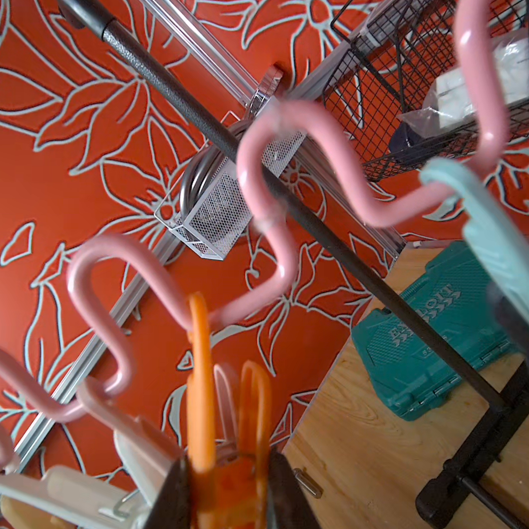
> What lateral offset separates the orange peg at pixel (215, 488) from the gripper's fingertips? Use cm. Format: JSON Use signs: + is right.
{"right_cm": -0.4}
